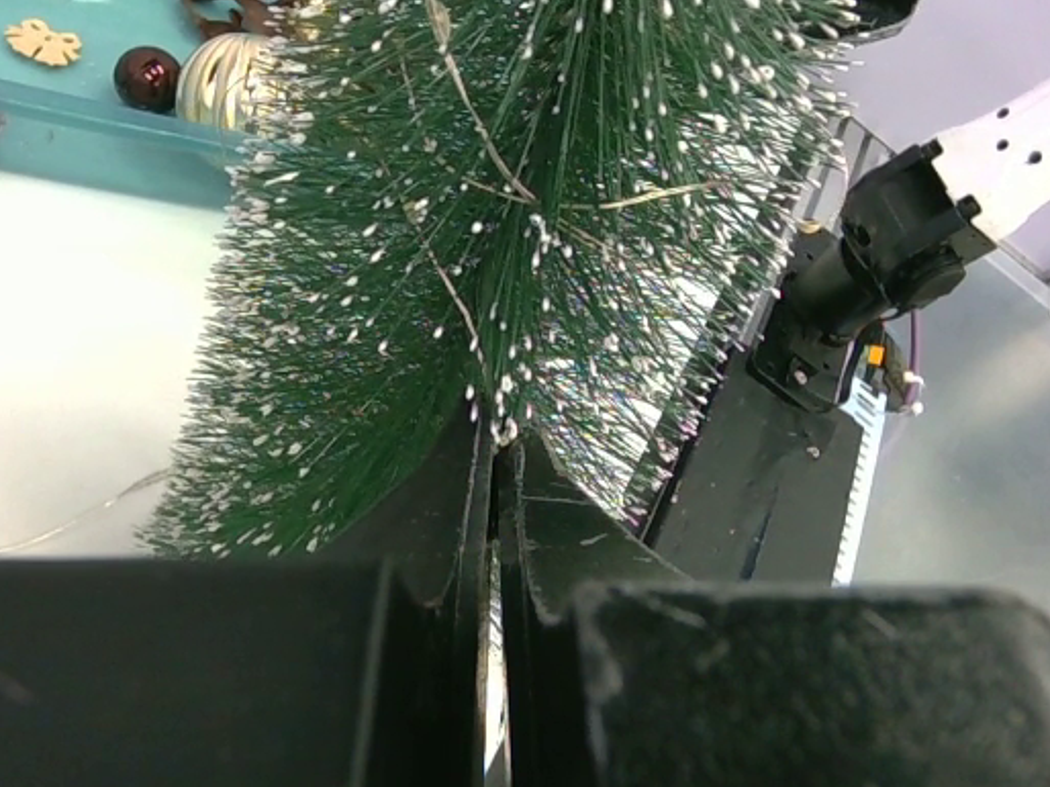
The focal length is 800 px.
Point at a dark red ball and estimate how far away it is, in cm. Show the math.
Location: (144, 72)
Opposite edges: (115, 79), (176, 79)
Size in the image = 176 - 115 = 61 px
Actual size ≈ 3.3 cm
Depth = focal length · actual size / size in the image = 800 · 3.3 / 61 = 43.3 cm
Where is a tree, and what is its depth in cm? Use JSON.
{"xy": [552, 109], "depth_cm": 12.3}
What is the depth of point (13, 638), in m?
0.03
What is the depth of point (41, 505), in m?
0.33
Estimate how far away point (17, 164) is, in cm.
39.1
